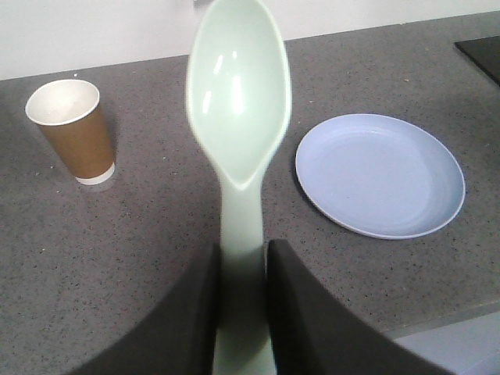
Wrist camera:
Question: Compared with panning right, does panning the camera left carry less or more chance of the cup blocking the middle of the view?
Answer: more

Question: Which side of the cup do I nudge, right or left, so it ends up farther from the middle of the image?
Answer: right

